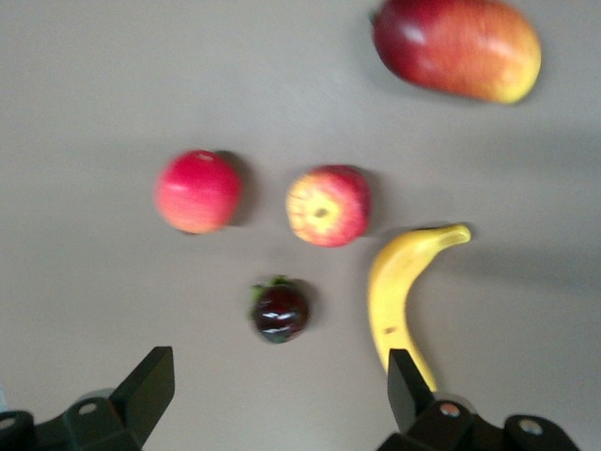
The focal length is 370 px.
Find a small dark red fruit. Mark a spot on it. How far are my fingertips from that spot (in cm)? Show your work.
Where the fingertips would meet: at (280, 367), depth ≈ 16.4 cm
Small dark red fruit: at (280, 313), depth ≈ 35.1 cm
Forward = object depth − fingertip depth = 35.1 − 16.4 = 18.7 cm
Right of the fingertips ≈ -1.2 cm
Down from the fingertips ≈ 1.9 cm
Total distance = √(forward² + right² + down²) = √(18.7² + (-1.2)² + 1.9²) = 18.8 cm
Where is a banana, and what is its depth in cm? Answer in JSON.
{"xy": [399, 302], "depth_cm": 32.3}
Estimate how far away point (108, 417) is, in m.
0.100
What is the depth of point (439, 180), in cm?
31.8
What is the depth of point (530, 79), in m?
0.248
